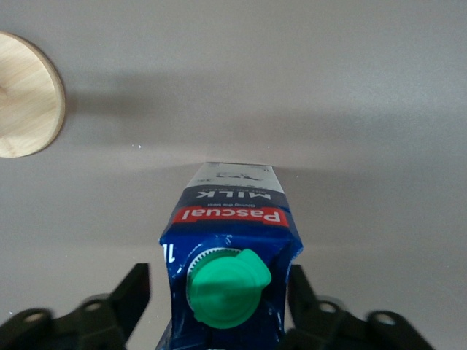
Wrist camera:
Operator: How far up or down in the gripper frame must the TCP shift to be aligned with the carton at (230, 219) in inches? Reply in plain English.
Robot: In the eye-in-hand camera, the up/down gap between the gripper's aim and the carton is 1.8 inches up.
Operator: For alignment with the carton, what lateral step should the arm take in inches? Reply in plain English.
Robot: The left-right offset of the carton with respect to the end effector is 0.3 inches right.
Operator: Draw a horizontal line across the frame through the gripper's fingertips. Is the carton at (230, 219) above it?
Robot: Yes.
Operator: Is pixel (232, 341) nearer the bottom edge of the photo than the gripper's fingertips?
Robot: Yes.
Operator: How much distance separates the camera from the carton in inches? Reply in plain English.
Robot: The image puts the carton at a depth of 5.0 inches.
